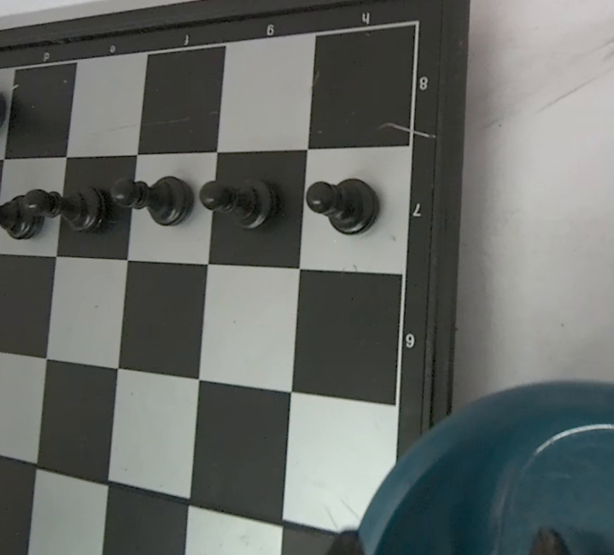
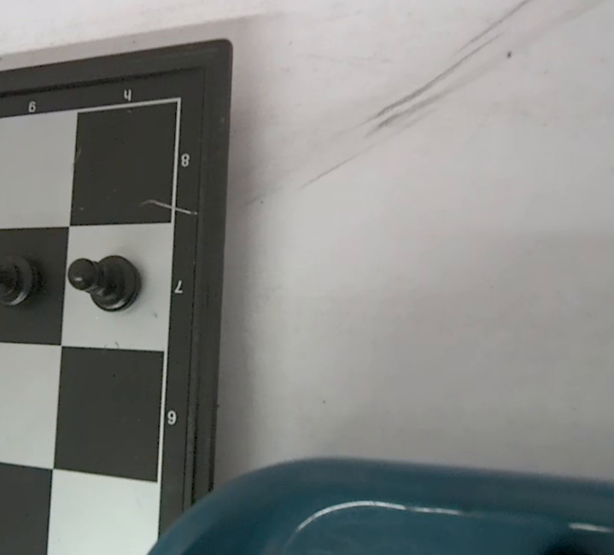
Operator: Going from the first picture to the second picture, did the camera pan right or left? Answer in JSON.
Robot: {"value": "right"}
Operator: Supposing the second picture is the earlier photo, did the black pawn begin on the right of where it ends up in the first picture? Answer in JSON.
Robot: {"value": "no"}
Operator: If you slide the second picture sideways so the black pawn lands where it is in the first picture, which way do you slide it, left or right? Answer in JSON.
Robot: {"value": "right"}
